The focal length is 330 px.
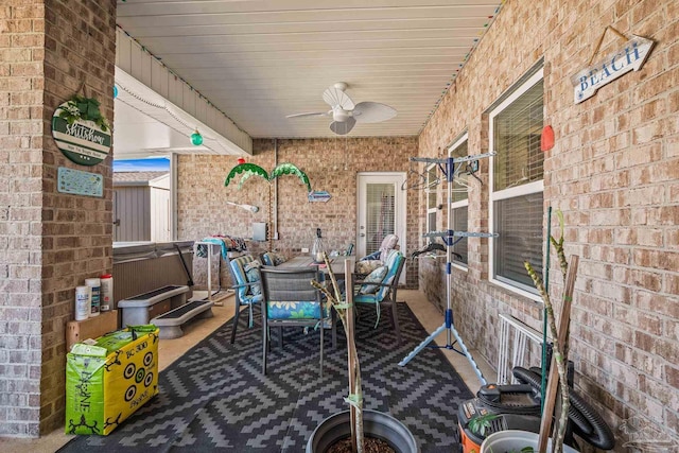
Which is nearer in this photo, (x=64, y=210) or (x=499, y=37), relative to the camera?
(x=64, y=210)

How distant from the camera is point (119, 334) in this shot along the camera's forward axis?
2.16 metres

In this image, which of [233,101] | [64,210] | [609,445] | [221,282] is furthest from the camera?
[221,282]

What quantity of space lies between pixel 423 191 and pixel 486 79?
3.04 m

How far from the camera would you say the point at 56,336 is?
6.33ft

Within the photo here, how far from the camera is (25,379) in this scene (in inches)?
72.6

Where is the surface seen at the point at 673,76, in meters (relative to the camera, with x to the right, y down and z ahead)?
(1.17, -0.53, 1.15)

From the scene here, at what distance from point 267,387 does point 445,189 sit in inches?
128

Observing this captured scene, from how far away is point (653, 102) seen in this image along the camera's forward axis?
1.23 meters

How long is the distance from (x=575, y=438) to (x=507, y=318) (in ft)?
2.40

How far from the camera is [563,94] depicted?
179 cm

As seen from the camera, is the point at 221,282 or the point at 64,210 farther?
the point at 221,282

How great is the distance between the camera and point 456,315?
3.73 meters

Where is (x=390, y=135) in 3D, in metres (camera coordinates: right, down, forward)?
(0.97, -1.72, 6.16)

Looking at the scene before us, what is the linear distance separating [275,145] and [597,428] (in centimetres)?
601

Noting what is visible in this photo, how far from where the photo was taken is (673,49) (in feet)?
3.80

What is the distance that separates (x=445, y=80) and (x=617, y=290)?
126 inches

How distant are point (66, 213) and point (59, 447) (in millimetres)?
1306

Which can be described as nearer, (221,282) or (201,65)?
(201,65)

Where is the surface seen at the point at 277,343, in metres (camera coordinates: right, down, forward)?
(-0.64, 1.20, 3.38)

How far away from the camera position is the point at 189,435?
75.5 inches

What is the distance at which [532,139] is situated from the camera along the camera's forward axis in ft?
7.71

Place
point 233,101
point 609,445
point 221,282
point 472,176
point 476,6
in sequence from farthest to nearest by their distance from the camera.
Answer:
point 221,282 → point 233,101 → point 472,176 → point 476,6 → point 609,445
